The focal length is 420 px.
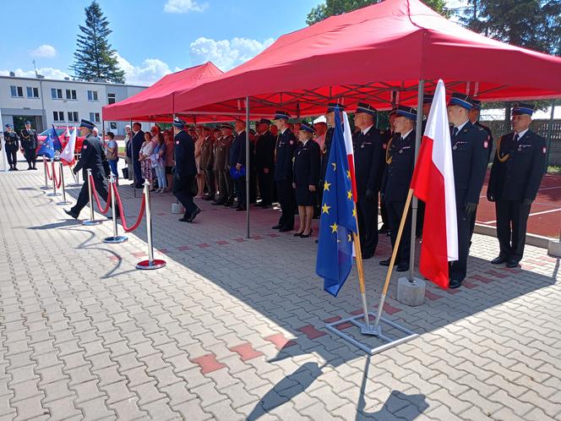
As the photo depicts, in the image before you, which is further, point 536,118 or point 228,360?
point 536,118

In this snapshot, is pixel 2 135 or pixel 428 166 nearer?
pixel 428 166

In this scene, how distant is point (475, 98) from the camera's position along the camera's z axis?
668 centimetres

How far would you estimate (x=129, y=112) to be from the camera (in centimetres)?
1095

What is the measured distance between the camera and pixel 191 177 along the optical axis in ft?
26.7

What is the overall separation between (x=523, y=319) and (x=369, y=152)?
275cm

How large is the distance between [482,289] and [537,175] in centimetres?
168

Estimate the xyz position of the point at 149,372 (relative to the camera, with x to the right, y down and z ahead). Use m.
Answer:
(-0.96, 1.20, 3.07)

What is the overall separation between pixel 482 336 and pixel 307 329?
1523 millimetres

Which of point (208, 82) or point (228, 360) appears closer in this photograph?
point (228, 360)

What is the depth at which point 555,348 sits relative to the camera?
3.45 metres

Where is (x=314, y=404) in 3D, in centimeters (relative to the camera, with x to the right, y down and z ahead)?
(22, 125, 268)

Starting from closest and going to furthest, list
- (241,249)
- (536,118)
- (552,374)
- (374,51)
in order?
(552,374), (374,51), (241,249), (536,118)

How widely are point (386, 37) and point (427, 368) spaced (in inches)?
131

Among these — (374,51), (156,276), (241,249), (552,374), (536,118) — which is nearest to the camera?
(552,374)

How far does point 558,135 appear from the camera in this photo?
59.5 feet

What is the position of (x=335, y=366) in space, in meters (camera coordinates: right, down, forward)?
(0.42, 1.17, 3.13)

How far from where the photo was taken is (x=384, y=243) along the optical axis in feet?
22.6

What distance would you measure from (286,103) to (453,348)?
5901 millimetres

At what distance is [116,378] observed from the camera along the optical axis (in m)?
3.00

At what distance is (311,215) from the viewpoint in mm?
7121

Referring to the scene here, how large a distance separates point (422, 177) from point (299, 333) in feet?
5.57

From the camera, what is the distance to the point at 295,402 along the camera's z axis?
2699mm
